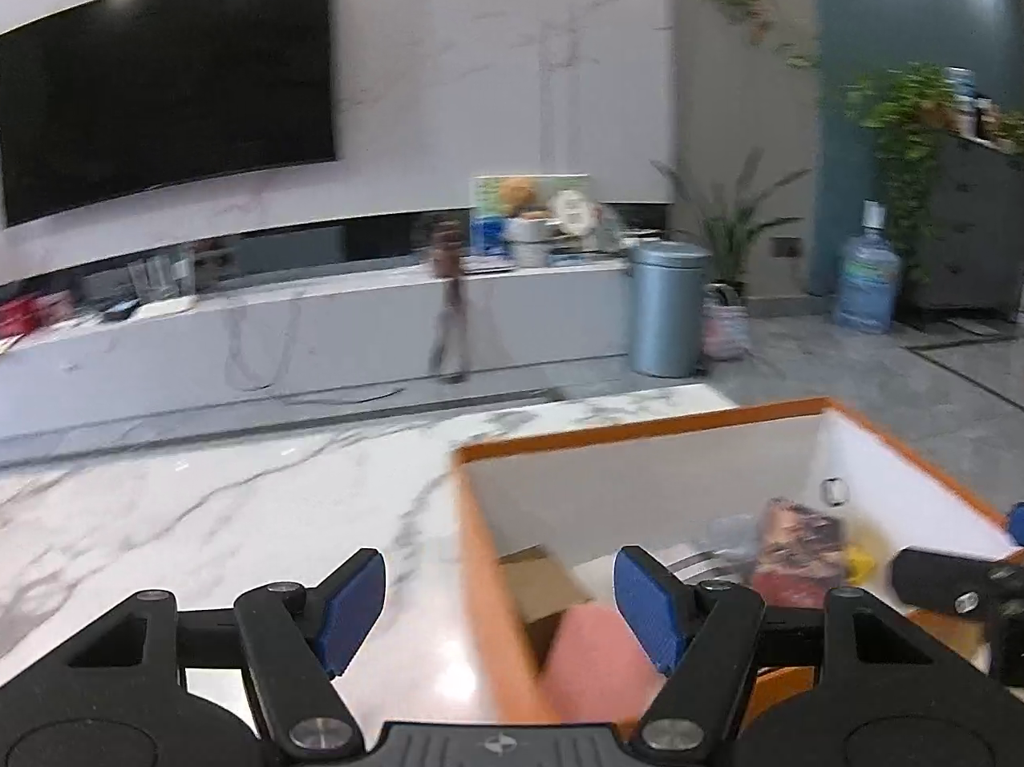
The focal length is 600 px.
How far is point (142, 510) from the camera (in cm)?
49.8
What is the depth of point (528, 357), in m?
1.924
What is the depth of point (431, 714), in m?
0.311
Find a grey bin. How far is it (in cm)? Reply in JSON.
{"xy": [667, 271], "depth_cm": 169.3}
